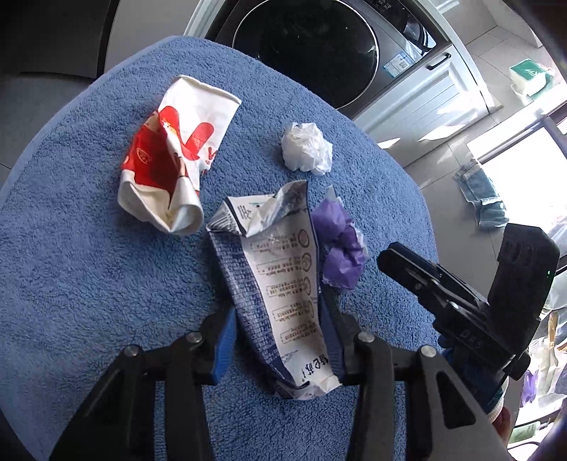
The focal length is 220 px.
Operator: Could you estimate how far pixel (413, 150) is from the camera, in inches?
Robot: That's 33.2 inches.
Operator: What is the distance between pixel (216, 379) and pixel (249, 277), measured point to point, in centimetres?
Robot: Roughly 6.0 centimetres.
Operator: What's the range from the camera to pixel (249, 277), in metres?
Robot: Maybe 0.115 metres.
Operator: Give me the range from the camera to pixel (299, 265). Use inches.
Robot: The camera is 4.9 inches from pixel (299, 265).
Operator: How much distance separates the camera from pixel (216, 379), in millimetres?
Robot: Looks like 64 millimetres.
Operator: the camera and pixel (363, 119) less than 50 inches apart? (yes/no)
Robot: yes
